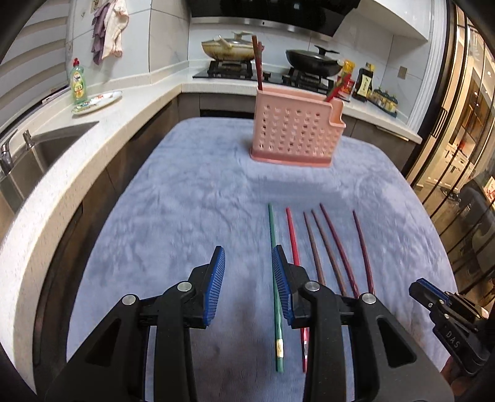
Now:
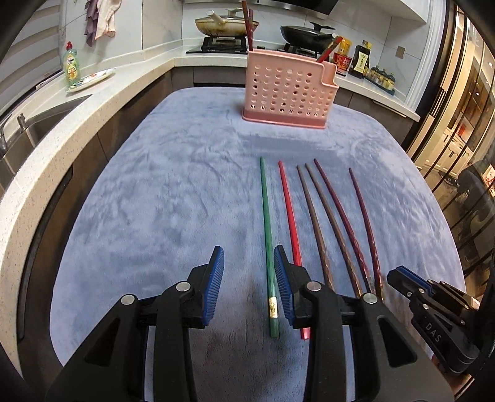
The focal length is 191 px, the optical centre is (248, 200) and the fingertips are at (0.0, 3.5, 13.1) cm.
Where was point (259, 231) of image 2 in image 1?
[267, 280]
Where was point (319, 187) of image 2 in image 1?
[324, 233]
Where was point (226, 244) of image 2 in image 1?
[237, 293]
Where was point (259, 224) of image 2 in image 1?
[267, 274]
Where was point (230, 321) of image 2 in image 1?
[242, 359]
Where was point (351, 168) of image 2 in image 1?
[355, 210]
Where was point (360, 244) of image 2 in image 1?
[360, 287]
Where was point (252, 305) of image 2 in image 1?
[262, 347]
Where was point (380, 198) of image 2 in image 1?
[381, 239]
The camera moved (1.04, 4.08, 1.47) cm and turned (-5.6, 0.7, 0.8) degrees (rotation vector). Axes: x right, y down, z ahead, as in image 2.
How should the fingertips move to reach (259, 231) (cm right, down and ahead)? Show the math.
Same point in image 1: (267, 280)
Lens distortion: too large to triangulate
Depth by eye: about 20.8 cm
Right of the camera = (x - centre x) * depth / focal length = (259 - 248) * 20.8 / 191 = 1.2 cm
Down from the camera = (y - centre y) * depth / focal length = (231 - 200) * 20.8 / 191 = 3.4 cm
From the fingertips = (right, down, depth) - fingertips = (1.2, 3.4, 20.8) - (0.0, 3.5, 13.1) = (1.2, -0.1, 7.7) cm
If I closed now, would that point be between the fingertips? no
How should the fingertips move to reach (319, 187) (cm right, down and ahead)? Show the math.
Same point in image 1: (324, 233)
Lens distortion: too large to triangulate
Depth by eye: about 25.5 cm
Right of the camera: about 10.0 cm
Down from the camera: about -1.9 cm
From the fingertips = (right, down, depth) - fingertips = (10.0, -1.9, 25.5) - (0.0, 3.5, 13.1) = (10.0, -5.4, 12.4) cm
If I closed now, would that point be between the fingertips? no
